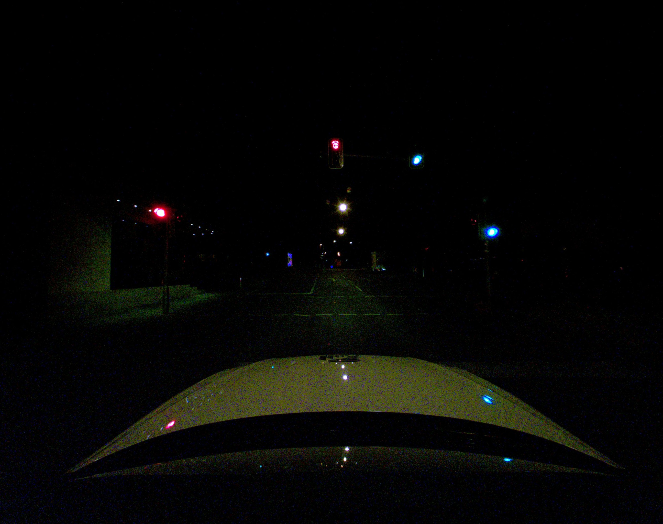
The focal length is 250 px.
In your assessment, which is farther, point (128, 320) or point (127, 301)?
point (127, 301)

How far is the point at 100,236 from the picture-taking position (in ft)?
23.1

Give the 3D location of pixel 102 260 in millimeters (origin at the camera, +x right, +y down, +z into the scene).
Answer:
(-6696, -3, 7125)

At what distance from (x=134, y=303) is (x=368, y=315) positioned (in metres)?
7.61

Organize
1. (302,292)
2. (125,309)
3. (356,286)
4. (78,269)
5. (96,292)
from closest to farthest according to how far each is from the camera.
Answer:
(78,269) < (96,292) < (125,309) < (302,292) < (356,286)

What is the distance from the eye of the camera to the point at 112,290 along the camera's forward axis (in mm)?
7405

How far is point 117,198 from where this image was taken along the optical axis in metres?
6.47

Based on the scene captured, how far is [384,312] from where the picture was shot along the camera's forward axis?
760 cm

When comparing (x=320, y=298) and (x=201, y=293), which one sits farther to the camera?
(x=201, y=293)

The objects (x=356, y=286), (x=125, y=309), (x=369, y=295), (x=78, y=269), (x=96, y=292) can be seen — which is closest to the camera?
(x=78, y=269)

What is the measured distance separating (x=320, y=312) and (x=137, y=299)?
6.17 metres

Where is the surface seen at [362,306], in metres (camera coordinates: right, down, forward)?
(0.93, 1.61, 8.75)

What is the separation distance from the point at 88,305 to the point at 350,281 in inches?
616

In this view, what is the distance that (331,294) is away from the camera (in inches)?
476

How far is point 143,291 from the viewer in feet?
27.9

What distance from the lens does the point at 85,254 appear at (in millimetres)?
6645

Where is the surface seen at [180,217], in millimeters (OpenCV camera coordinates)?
(-4879, -1343, 7794)

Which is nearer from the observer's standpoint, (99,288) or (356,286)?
(99,288)

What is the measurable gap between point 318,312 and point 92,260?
6.42m

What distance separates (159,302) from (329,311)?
6552mm

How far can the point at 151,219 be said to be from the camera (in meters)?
8.92

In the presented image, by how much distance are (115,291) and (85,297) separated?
89 centimetres

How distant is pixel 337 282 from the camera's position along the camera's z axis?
63.8 ft
